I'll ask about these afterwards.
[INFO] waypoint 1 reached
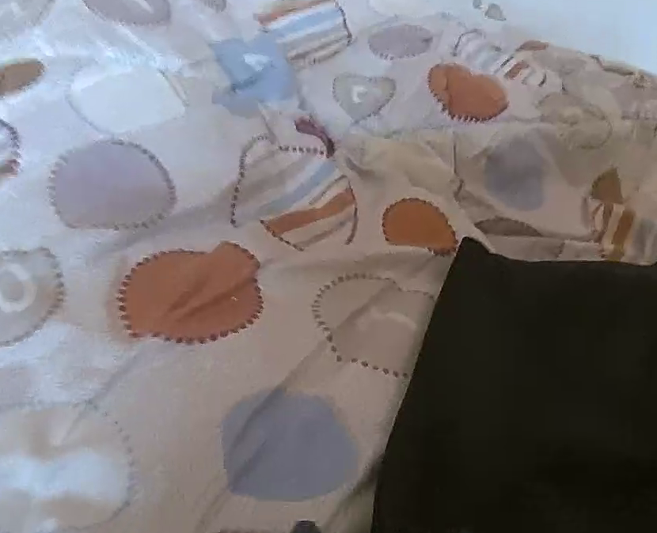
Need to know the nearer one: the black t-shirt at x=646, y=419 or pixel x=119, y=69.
black t-shirt at x=646, y=419

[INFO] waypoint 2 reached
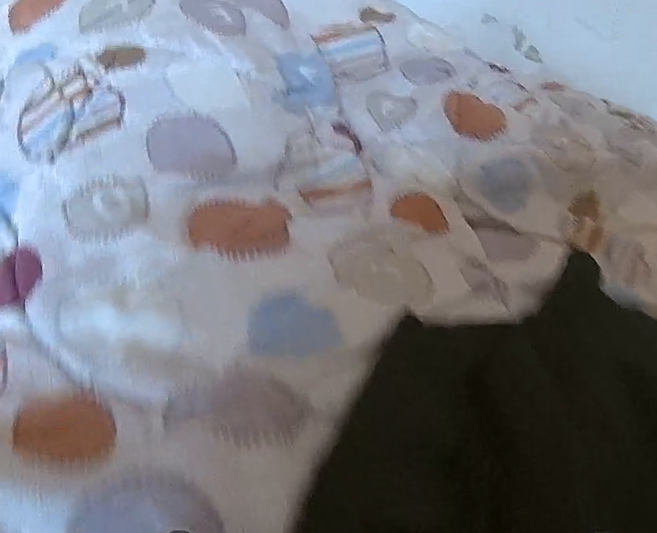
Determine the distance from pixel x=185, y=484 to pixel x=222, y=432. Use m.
0.028

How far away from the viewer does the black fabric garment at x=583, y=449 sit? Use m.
0.266

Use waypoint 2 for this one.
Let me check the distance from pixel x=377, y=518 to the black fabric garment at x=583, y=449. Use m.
0.128

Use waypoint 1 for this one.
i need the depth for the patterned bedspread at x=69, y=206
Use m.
0.243

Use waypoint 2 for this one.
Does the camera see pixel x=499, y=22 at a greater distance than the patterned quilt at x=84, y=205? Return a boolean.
True

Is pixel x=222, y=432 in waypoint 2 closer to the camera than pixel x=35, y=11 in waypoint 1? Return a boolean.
True

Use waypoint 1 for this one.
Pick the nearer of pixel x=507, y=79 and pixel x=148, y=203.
pixel x=148, y=203

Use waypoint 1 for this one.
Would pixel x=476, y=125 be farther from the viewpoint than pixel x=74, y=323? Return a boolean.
True

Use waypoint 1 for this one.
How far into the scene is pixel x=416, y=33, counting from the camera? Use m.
0.446

